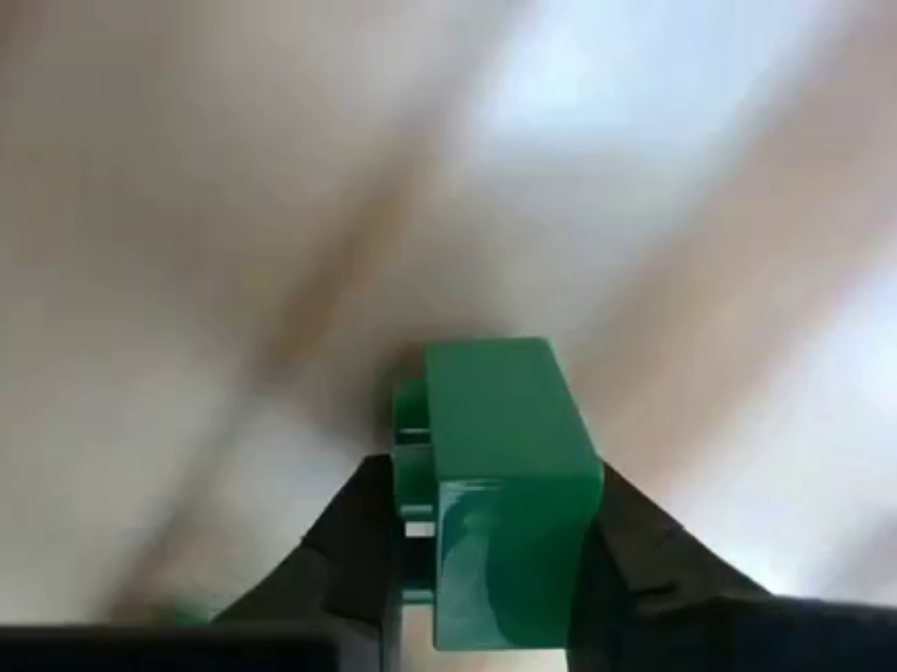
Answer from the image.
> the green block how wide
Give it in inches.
0.9 inches
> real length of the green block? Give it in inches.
My estimate is 1.8 inches.
